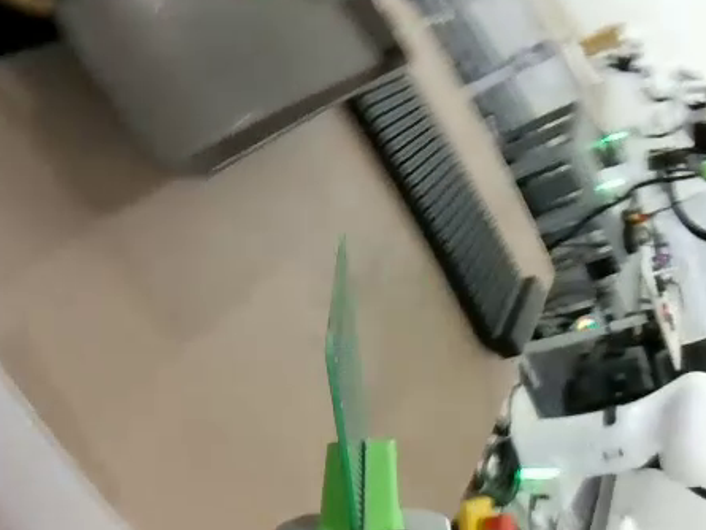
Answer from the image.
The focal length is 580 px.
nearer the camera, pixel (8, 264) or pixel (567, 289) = pixel (8, 264)
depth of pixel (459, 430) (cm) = 65.0
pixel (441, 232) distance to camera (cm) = 71.3
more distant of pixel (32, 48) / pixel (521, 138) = pixel (521, 138)
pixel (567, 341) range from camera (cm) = 265.6
